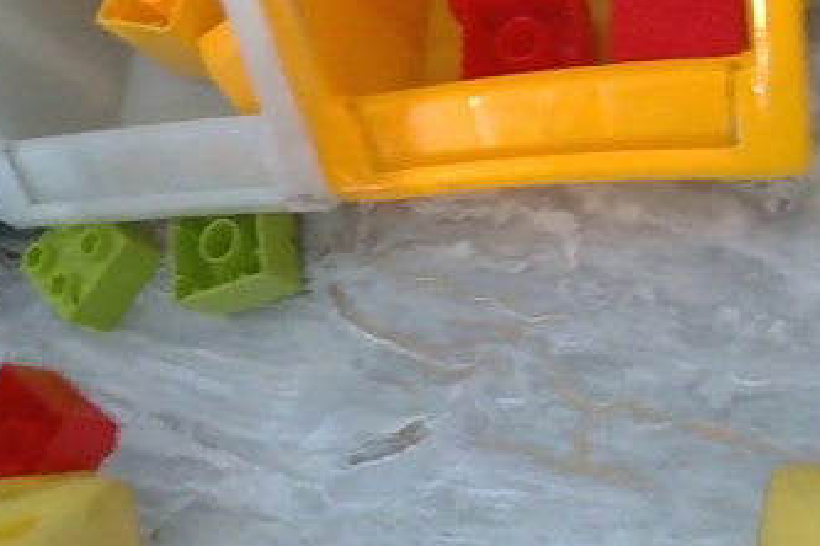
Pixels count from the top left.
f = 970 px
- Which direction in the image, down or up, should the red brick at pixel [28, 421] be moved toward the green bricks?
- Up.
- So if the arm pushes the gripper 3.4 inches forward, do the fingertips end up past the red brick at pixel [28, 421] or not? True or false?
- False.
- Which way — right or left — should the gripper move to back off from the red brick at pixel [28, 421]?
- Right.
